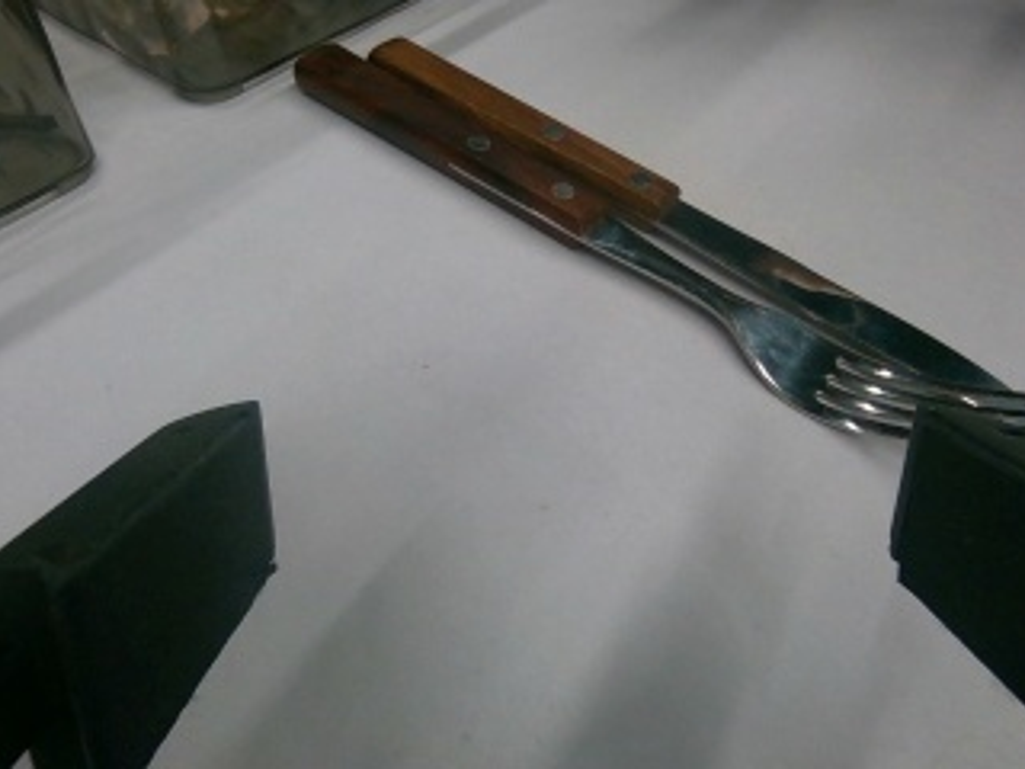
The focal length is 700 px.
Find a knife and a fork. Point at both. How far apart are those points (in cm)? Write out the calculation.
Knife: at (789, 286), depth ≈ 16.8 cm
Fork: at (821, 376), depth ≈ 15.5 cm
Gap in the image plane ≈ 2.2 cm
Depth gap = 16.8 - 15.5 = 1.3 cm
Total distance = √(gap in the image plane² + depth gap²) = √(2.2² + 1.3²) = 2.6 cm
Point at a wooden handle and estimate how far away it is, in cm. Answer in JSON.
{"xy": [645, 193], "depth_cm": 17.6}
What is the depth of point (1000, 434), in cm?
7.9
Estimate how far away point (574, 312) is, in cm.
16.3
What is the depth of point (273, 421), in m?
0.138
